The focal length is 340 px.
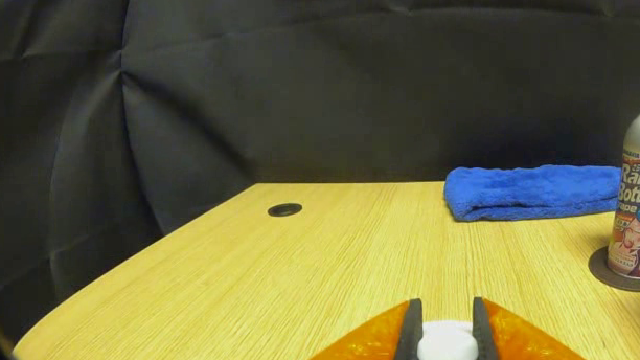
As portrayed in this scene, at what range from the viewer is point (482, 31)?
1.345ft

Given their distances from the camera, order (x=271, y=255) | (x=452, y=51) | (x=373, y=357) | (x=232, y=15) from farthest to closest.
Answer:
(x=232, y=15) > (x=452, y=51) > (x=271, y=255) > (x=373, y=357)

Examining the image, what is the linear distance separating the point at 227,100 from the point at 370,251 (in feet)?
1.379

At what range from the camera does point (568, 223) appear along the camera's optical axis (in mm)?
327

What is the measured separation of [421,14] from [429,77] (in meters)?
0.118

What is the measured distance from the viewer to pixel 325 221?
483 millimetres

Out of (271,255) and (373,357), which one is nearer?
(373,357)

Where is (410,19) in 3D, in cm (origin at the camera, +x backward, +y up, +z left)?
(-44.9, 28.2, -12.1)

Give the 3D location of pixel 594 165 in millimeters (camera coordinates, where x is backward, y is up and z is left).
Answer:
(-417, 24, -448)

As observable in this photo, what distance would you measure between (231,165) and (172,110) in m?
0.182

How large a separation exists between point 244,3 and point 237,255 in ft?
1.537

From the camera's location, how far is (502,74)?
428 millimetres

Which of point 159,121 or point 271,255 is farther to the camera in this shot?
point 159,121

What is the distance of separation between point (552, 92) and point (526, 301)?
0.379 m

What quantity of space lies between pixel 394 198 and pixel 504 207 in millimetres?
193

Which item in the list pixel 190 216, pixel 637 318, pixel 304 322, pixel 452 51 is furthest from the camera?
pixel 190 216

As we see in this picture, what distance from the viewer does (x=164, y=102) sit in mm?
620

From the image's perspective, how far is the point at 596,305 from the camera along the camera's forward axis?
0.180 m

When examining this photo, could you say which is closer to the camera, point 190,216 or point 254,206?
point 254,206

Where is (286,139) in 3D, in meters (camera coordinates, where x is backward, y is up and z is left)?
(-0.618, 0.082, 0.065)

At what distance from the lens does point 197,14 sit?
54.8 centimetres

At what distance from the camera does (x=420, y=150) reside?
54.6 cm

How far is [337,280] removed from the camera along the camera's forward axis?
1.056 ft
